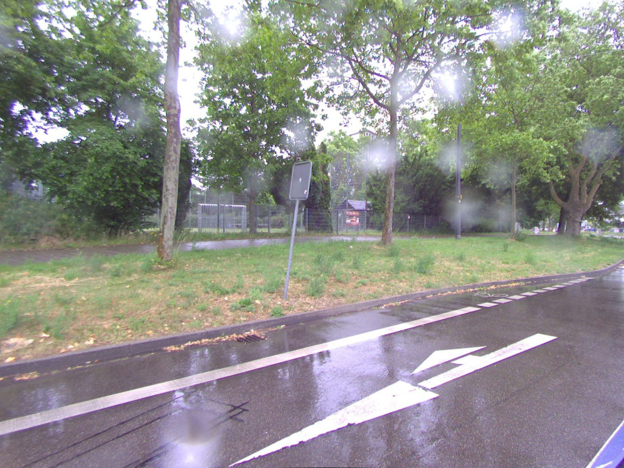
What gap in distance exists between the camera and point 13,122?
44.9ft

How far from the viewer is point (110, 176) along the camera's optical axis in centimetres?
1398

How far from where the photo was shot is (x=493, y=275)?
11.1 m

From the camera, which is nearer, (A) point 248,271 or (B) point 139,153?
(A) point 248,271

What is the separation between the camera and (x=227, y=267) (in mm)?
8897

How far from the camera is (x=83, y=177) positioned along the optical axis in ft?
46.0

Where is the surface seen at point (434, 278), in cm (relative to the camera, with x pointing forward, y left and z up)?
(992, -319, -112)

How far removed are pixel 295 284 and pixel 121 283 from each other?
3165 millimetres

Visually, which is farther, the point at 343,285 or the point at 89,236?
the point at 89,236

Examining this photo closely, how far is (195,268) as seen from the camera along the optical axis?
8.51m

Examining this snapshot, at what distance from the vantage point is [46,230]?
12786 mm

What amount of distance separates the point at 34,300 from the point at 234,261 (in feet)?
14.3

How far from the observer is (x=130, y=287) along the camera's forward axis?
268 inches

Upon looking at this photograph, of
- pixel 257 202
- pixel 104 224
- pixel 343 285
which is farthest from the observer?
pixel 257 202

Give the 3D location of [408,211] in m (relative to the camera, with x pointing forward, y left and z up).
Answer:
(28.94, -7.30, 1.60)

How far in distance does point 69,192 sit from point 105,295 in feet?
31.5

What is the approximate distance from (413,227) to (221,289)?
23.4m

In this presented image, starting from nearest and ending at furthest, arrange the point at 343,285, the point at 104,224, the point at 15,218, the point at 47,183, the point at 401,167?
the point at 343,285 → the point at 15,218 → the point at 47,183 → the point at 104,224 → the point at 401,167

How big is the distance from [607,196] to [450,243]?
30423mm

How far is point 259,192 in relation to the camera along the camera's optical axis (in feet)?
72.4

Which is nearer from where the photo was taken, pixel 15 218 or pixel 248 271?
pixel 248 271

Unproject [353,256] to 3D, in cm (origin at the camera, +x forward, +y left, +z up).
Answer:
(1181, -129, -65)

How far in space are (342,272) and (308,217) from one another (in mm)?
14637
